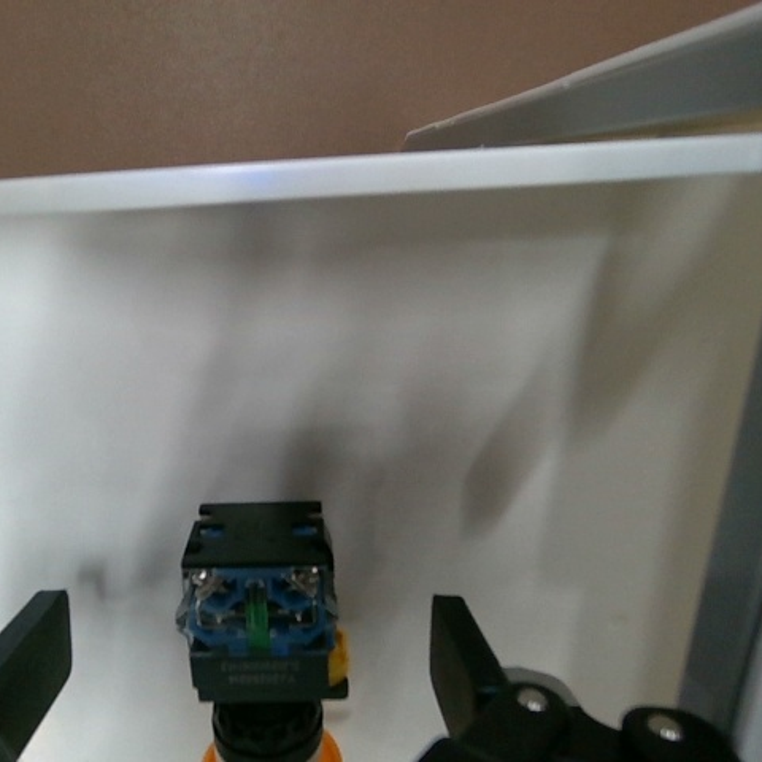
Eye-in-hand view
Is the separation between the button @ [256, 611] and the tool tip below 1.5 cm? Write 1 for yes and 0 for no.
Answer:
0
